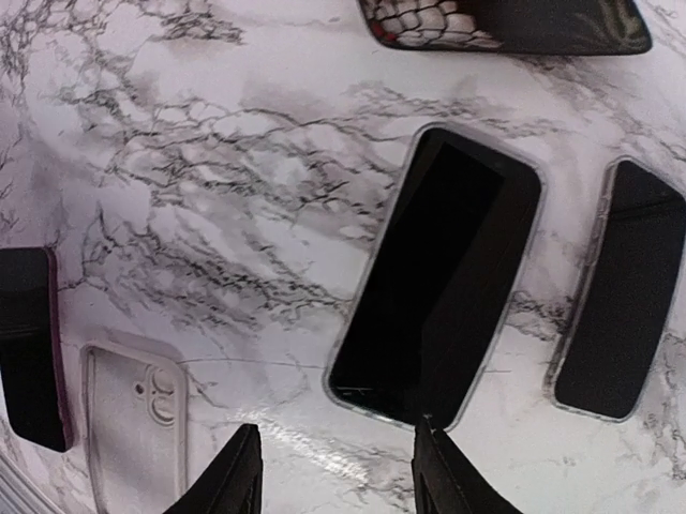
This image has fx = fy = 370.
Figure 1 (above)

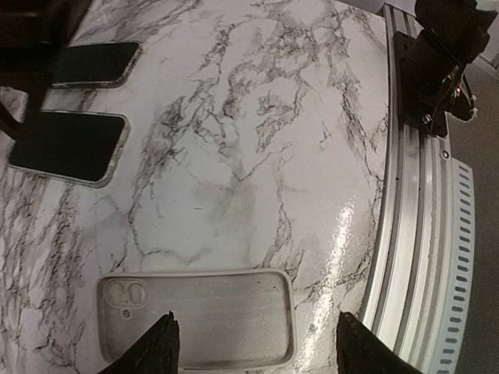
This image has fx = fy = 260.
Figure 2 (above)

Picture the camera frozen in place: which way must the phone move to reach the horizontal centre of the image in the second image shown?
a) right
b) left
a) right
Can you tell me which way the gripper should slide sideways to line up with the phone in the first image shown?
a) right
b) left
b) left
